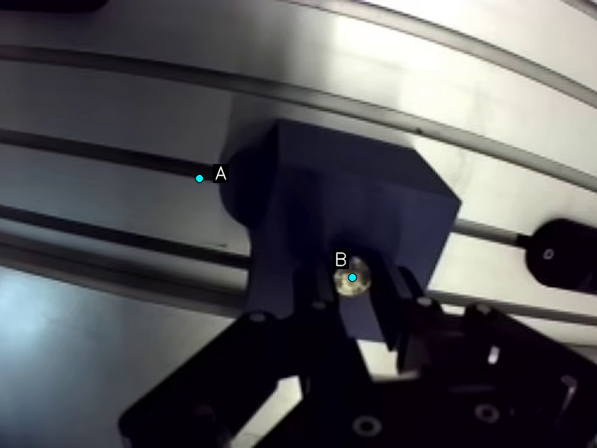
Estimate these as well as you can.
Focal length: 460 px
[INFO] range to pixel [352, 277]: 18 centimetres
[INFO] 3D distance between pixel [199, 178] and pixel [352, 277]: 11 centimetres
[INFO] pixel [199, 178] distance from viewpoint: 24 centimetres
